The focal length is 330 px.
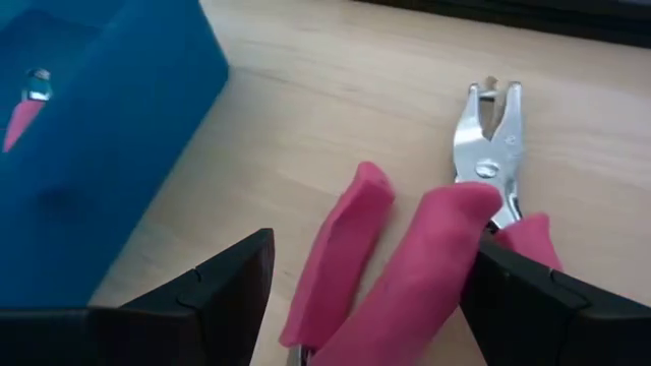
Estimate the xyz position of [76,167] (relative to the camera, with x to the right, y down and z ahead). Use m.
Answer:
(-0.095, -0.007, 0.125)

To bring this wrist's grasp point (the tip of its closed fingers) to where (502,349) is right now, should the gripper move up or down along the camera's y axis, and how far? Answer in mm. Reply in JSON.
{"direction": "down", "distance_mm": 20}

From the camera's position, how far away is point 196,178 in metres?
0.17

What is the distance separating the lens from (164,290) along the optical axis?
0.212 ft

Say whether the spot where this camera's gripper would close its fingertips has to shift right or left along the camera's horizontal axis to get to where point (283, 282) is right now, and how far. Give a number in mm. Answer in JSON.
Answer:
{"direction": "left", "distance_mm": 28}

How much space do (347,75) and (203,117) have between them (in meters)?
0.08

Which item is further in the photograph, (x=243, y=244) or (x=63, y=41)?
(x=63, y=41)

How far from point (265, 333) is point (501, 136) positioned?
12.2 centimetres

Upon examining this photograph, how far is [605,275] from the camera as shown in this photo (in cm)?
10.8

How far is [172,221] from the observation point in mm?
162

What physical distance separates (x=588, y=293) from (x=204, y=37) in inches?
6.89

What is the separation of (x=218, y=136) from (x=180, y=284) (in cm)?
12.1

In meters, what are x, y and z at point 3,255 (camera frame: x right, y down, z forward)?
(-0.111, 0.024, 0.112)

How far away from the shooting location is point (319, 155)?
0.509 feet

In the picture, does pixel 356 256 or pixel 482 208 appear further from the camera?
pixel 356 256

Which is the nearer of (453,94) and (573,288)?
(573,288)

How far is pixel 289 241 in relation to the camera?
0.14 meters

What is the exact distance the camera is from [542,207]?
121mm

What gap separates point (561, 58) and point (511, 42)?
23mm

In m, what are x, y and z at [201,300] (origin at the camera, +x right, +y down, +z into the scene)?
(-0.023, 0.021, 0.061)

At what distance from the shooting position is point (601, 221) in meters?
0.12

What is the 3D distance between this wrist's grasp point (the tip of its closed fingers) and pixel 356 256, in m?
0.02

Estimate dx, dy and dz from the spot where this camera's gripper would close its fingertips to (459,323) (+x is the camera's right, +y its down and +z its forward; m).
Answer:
(0.036, 0.030, 0.005)

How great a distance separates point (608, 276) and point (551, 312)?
6.9 centimetres

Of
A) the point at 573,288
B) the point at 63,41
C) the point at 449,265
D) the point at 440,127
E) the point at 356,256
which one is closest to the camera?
the point at 573,288

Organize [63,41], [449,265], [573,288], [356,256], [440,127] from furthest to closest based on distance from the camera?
[63,41], [440,127], [356,256], [449,265], [573,288]

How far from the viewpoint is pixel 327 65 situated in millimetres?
176
